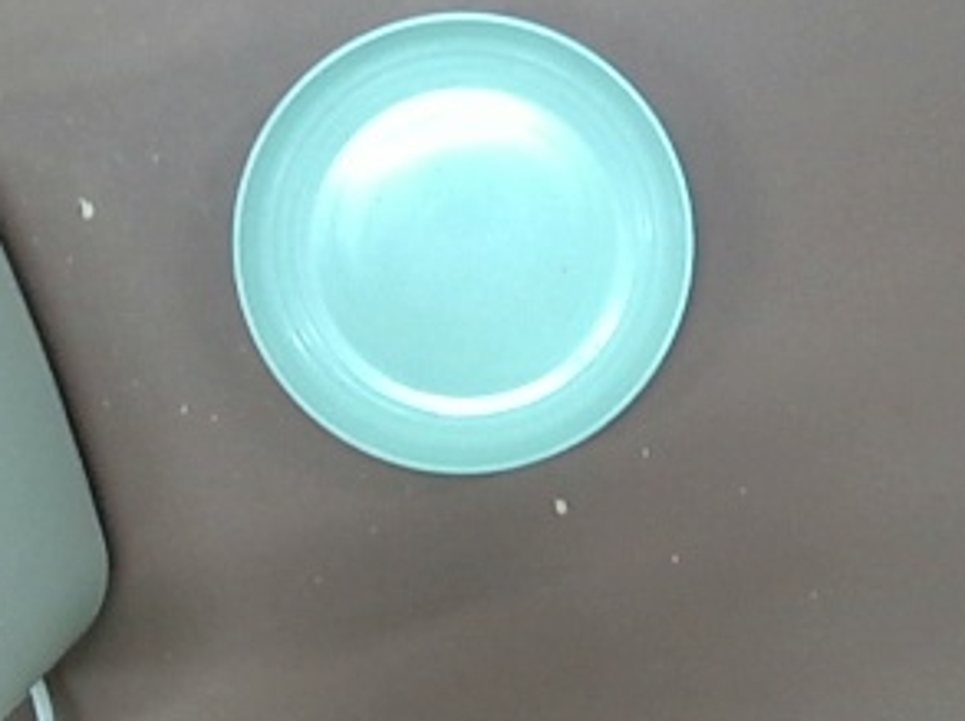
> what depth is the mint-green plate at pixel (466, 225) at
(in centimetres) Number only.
56.9
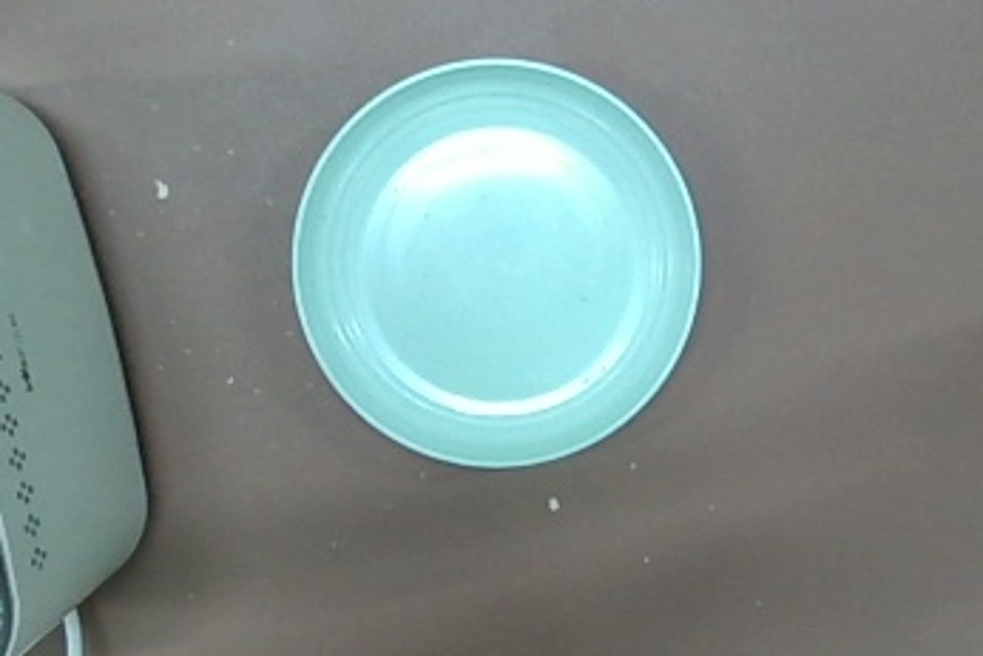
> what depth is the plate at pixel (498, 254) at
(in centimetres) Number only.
55.4
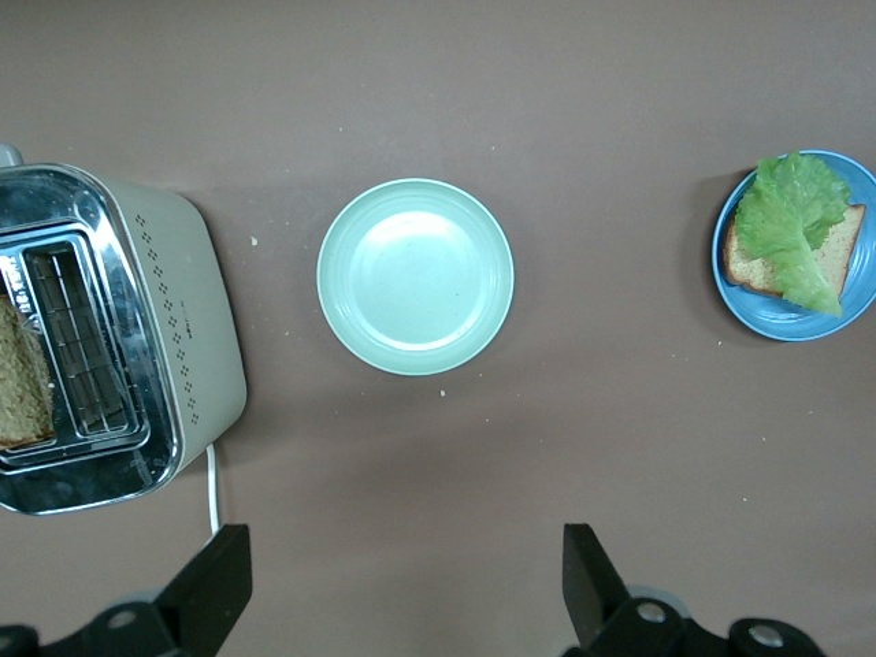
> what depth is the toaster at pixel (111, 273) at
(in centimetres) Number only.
36.8
